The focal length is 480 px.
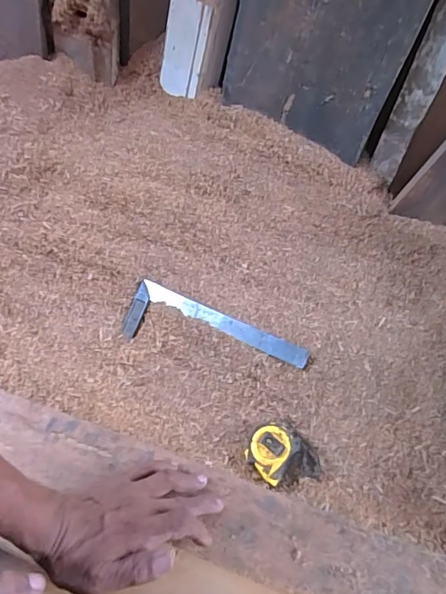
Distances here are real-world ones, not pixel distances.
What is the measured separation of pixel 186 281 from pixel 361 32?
45.5 cm

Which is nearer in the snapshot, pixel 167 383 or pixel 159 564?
pixel 159 564

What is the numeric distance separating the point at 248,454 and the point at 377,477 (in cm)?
17.3

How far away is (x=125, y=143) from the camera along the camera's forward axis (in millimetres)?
935

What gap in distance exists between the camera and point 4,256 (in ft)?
2.864

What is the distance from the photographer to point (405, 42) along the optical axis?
26.62 inches

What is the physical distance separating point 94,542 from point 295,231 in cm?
58.4

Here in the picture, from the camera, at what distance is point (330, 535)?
0.488m

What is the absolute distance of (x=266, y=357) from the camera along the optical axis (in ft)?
2.376

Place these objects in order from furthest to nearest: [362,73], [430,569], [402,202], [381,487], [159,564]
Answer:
[402,202] → [362,73] → [381,487] → [430,569] → [159,564]

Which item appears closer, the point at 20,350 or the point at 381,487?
the point at 381,487

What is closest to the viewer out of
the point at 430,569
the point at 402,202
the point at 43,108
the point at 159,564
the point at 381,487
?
the point at 159,564

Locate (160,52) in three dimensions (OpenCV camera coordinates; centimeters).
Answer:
(-12.4, -48.8, 96.7)

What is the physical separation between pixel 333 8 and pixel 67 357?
0.672m

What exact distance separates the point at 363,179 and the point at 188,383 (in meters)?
0.456

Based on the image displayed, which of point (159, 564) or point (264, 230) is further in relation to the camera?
point (264, 230)

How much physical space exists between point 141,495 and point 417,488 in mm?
377

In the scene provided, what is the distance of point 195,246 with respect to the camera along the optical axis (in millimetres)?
831

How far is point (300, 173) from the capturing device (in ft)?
2.784

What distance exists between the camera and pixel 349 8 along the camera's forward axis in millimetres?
694

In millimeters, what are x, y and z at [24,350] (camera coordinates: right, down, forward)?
(-331, 89, 808)

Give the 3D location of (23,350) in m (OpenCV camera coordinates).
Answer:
(-0.333, 0.089, 0.808)

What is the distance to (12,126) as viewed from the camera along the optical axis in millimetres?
928
